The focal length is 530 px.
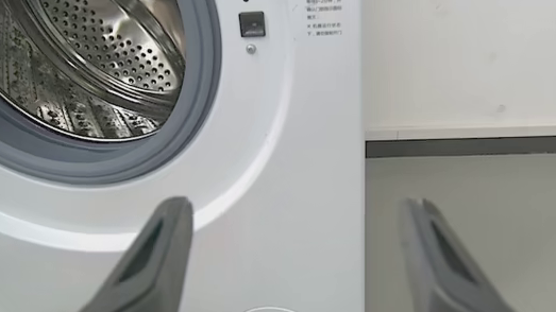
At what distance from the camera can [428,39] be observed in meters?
1.035

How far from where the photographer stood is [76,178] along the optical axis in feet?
1.907

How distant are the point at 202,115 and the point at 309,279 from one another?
0.224 m

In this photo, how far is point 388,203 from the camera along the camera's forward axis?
102.3cm

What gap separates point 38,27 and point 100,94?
0.140 metres

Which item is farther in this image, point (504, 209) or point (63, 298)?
point (504, 209)

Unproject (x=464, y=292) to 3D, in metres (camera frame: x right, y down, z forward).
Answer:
(0.030, 0.022, 0.082)

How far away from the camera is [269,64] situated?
0.487 meters

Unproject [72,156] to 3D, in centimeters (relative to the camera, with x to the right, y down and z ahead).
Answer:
(-23.0, 0.0, 59.2)

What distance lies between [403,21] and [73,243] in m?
0.728

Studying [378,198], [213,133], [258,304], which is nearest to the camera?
[213,133]

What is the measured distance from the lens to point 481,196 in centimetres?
101.5

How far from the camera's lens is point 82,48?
0.894 metres

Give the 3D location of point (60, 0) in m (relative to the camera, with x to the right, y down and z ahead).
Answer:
(-0.349, -0.249, 0.857)

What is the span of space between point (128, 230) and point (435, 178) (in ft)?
2.261

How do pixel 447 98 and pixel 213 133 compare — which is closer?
pixel 213 133

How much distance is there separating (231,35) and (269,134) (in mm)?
101

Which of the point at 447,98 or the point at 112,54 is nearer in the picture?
the point at 112,54

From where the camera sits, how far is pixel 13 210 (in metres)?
0.614

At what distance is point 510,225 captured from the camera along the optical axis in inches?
36.67

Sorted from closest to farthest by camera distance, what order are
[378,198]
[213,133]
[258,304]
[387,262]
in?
[213,133], [258,304], [387,262], [378,198]

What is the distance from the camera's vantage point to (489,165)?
110.6 centimetres

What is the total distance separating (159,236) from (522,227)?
0.949 metres
